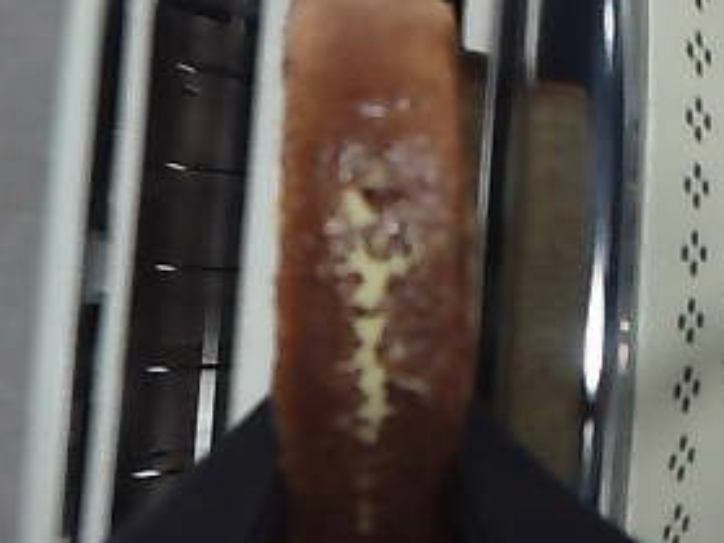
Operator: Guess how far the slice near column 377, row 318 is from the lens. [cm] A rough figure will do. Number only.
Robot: 10
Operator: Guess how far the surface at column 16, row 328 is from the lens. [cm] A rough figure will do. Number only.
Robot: 61
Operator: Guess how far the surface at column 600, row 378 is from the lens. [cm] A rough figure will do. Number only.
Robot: 22
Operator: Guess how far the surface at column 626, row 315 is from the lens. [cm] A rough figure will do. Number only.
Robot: 22
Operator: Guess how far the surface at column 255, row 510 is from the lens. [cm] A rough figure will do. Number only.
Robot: 10
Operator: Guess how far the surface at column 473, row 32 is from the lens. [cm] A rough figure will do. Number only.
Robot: 23
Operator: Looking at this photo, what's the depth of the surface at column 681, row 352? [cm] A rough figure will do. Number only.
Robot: 24
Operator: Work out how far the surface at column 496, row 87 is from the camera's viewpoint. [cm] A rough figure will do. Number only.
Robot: 23
